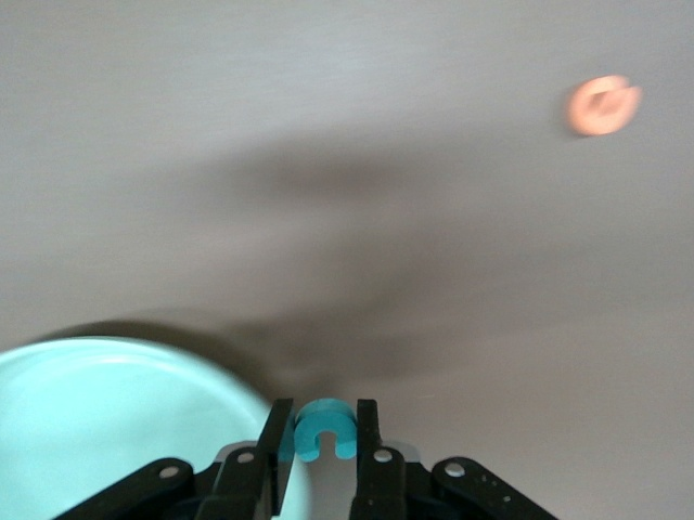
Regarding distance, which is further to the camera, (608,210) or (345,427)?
(608,210)

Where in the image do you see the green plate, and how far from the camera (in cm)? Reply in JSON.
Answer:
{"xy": [118, 412], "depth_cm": 22.5}

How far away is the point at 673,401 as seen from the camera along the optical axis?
25.3 centimetres

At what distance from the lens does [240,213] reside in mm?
202

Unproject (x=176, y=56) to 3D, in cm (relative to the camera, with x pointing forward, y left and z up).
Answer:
(17.9, 7.5, 9.0)

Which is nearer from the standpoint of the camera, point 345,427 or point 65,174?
point 345,427

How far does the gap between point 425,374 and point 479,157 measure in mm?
120

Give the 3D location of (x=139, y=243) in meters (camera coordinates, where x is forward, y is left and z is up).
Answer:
(0.203, 0.102, 0.010)

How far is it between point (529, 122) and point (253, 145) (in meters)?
0.130

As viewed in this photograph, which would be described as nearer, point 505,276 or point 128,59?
point 128,59

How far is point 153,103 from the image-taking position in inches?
7.26

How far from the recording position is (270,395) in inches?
9.21

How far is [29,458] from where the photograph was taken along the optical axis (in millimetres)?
230

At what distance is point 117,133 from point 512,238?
0.195 meters

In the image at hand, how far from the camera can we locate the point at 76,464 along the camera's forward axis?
0.767 ft

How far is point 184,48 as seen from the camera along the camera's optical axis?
179 millimetres

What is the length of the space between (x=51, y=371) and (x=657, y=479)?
1.200 feet

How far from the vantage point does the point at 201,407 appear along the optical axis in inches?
8.82
